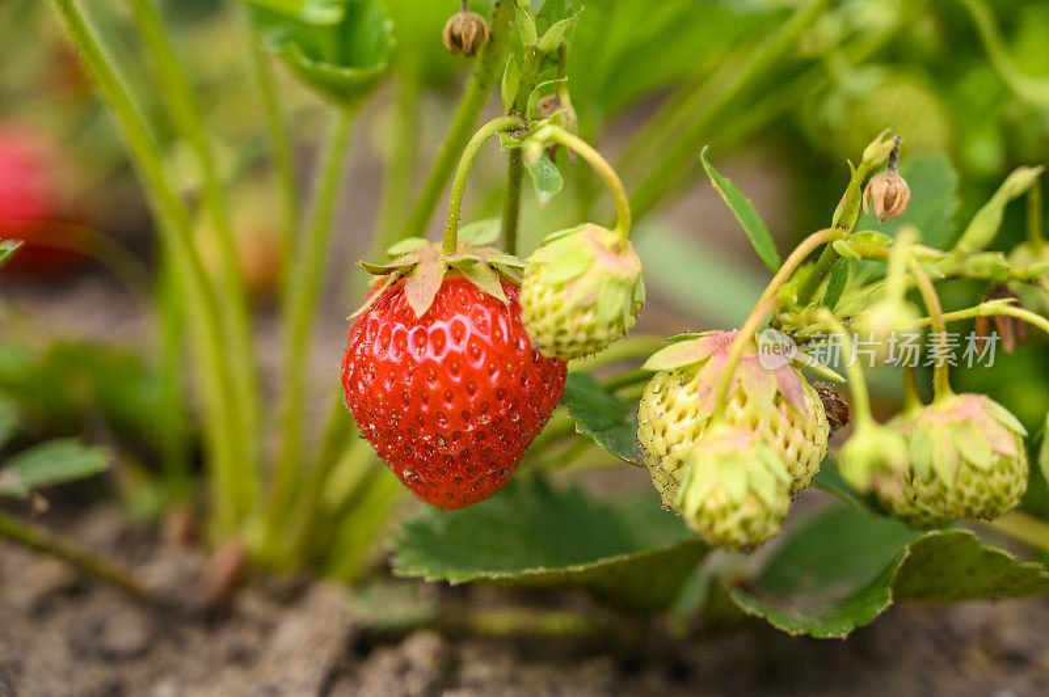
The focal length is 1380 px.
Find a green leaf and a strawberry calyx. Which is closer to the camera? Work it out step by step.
Green leaf: at (554, 544), depth ~ 24.0 cm
Strawberry calyx: at (441, 263), depth ~ 19.4 cm
Comparison: 19.4 < 24.0
Closer: strawberry calyx
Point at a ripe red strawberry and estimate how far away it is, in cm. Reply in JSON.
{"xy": [450, 389], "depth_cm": 19.2}
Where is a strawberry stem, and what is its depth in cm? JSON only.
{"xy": [766, 309], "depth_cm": 17.5}
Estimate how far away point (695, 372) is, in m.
0.185
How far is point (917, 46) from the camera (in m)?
0.325
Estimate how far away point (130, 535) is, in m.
0.289
